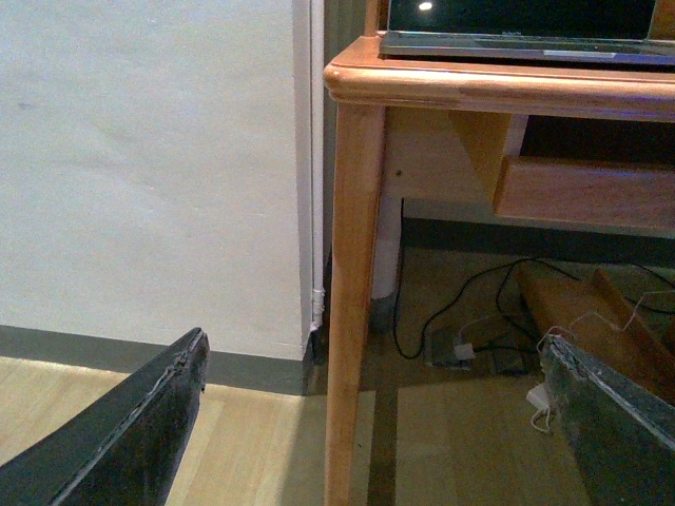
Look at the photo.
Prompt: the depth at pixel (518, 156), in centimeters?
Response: 32.7 cm.

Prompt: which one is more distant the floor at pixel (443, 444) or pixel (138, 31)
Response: The floor at pixel (443, 444).

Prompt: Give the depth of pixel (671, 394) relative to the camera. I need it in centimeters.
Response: 91.4 cm.

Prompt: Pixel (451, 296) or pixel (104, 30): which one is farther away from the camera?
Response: Pixel (451, 296).

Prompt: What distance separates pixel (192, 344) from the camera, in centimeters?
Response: 9.1 cm.

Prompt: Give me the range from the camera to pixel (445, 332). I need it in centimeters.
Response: 117.2 cm.

